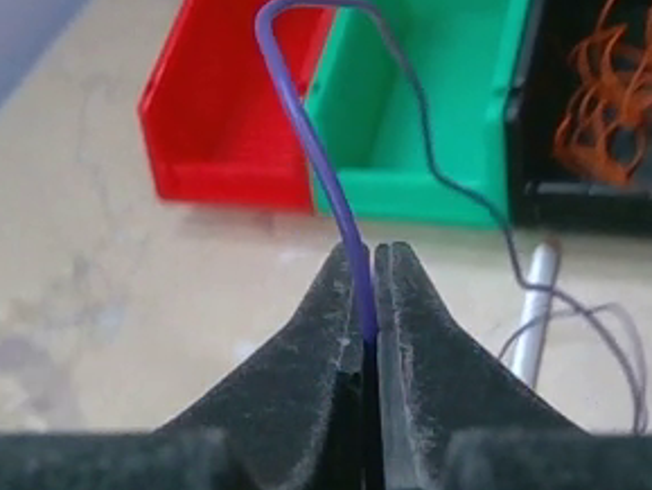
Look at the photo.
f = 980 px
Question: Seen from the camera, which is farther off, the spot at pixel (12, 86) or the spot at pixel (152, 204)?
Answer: the spot at pixel (12, 86)

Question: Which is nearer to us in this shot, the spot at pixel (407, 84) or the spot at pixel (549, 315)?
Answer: the spot at pixel (549, 315)

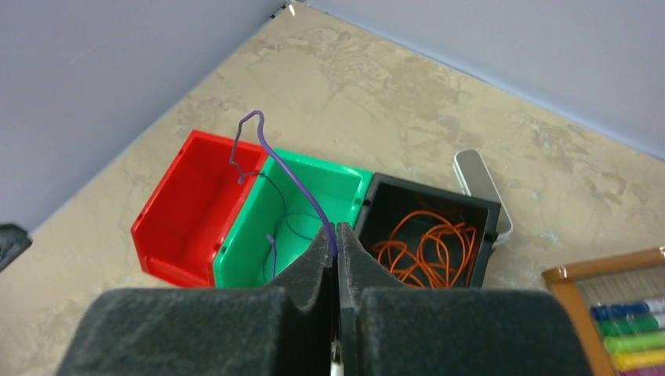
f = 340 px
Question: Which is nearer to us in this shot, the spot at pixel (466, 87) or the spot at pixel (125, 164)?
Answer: the spot at pixel (466, 87)

